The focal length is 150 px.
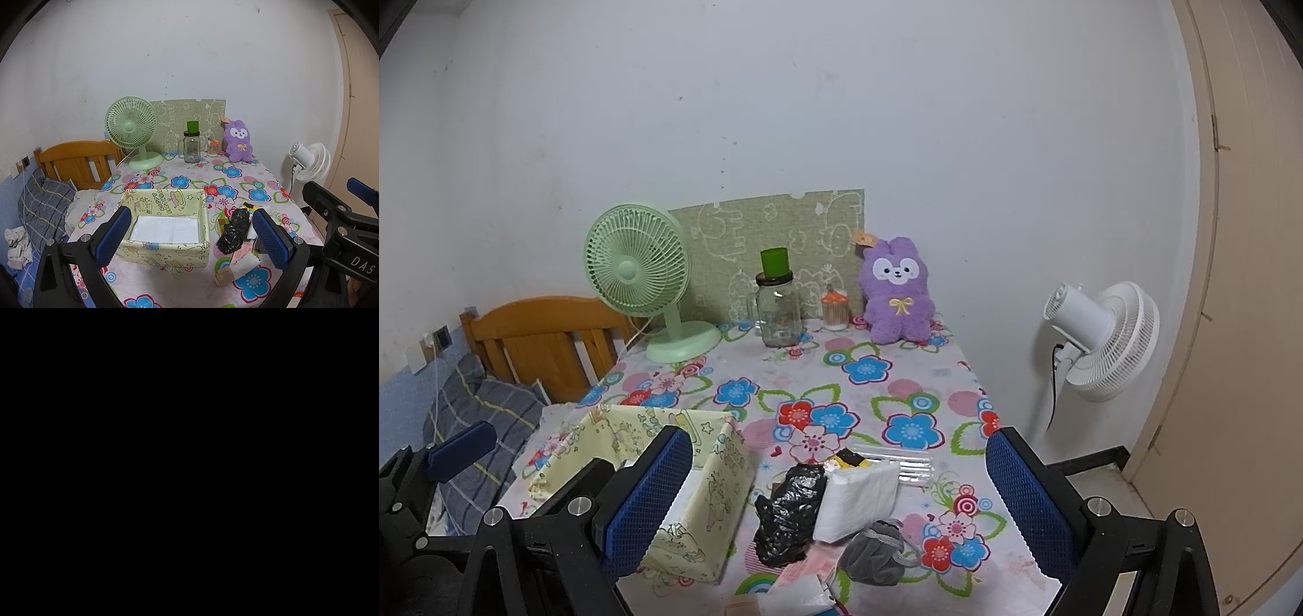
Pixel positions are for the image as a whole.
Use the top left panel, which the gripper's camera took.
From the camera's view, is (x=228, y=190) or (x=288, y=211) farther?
(x=228, y=190)

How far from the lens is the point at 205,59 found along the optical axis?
0.582 metres

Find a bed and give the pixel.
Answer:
(42,208)

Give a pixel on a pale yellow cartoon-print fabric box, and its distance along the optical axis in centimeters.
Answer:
[163,254], 22.2 centimeters

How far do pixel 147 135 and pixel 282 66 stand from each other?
83.9 centimetres

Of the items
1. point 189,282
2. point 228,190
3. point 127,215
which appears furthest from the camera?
point 228,190

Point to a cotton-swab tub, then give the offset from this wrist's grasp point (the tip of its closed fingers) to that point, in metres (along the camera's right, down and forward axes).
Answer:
(212, 149), offset (0.110, -0.114, 0.591)

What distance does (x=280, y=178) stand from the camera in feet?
3.021

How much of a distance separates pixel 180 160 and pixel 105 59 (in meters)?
0.714

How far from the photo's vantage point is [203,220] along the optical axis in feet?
0.902

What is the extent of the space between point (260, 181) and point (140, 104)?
53.9 cm

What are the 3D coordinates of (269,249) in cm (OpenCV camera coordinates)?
(4.8, 5.2, 7.0)

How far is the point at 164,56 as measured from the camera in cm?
56.6

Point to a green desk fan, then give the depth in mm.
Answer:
[132, 132], 515 mm

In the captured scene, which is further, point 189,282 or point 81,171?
point 81,171

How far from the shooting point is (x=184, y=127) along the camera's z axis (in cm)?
74.8

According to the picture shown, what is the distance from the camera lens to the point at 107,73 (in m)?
0.576

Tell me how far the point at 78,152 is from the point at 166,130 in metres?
0.610

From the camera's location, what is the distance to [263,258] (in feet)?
0.821

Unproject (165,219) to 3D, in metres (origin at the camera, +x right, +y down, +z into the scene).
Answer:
(-0.067, 0.143, 0.364)

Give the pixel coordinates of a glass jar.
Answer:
(191, 149)

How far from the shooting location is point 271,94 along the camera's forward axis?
66.2cm
